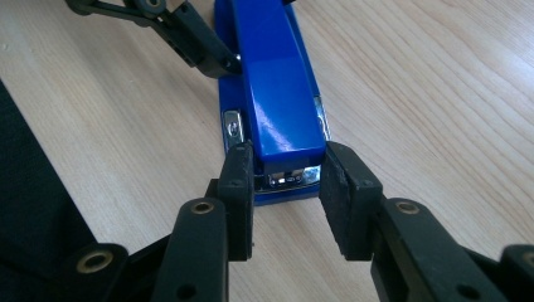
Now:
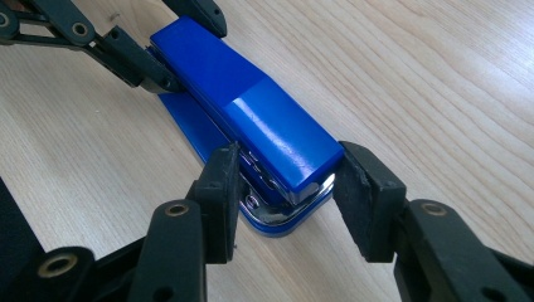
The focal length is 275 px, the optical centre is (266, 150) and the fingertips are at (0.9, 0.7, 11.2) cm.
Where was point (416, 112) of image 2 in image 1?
[440, 99]
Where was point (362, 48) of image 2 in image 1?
[390, 34]
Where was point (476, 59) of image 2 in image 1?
[503, 51]
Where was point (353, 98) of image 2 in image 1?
[379, 83]
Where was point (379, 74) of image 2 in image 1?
[406, 61]
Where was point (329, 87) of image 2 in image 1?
[357, 71]
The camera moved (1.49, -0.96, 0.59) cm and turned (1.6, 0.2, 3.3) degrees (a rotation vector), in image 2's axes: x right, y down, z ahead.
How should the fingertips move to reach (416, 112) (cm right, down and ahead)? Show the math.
Same point in image 1: (440, 99)
Lens distortion: small
Without the rotation = (440, 99) rotated by (-1.6, -0.2, -3.3) degrees = (435, 97)
Disparity in x = 435 - 416 = 19 px
Pixels from centre = 435 - 266 = 169 px
Depth = (focal length × move right - pixels from centre × move ahead) / disparity = (275 × 1.49 - 169 × 0.59) / 19 = (409.75 - 99.71) / 19 = 310.04 / 19 = 16.3 cm
Right of the camera = (x - centre x) × depth / focal length = (416 - 266) × 16.3 / 275 = 8.9 cm
Down from the camera = (y - centre y) × depth / focal length = (112 - 150) × 16.3 / 275 = -2.3 cm
Offset = (right, down, depth) - fingertips = (8.9, -2.3, 16.3) - (0.9, 0.7, 11.2) = (8.0, -3.0, 5.1) cm
Between the fingers? no
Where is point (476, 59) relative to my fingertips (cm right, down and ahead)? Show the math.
Same point in image 1: (503, 51)
Lens distortion: small
Without the rotation = (503, 51) rotated by (-1.6, -0.2, -3.3) degrees = (493, 47)
Disparity in x = 493 - 476 = 17 px
Pixels from centre = 493 - 266 = 227 px
Depth = (focal length × move right - pixels from centre × move ahead) / disparity = (275 × 1.49 - 227 × 0.59) / 17 = (409.75 - 133.93) / 17 = 275.82 / 17 = 16.2 cm
Right of the camera = (x - centre x) × depth / focal length = (476 - 266) × 16.2 / 275 = 12.4 cm
Down from the camera = (y - centre y) × depth / focal length = (59 - 150) × 16.2 / 275 = -5.4 cm
Offset = (right, down, depth) - fingertips = (12.4, -5.4, 16.2) - (0.9, 0.7, 11.2) = (11.5, -6.1, 5.0) cm
Between the fingers? no
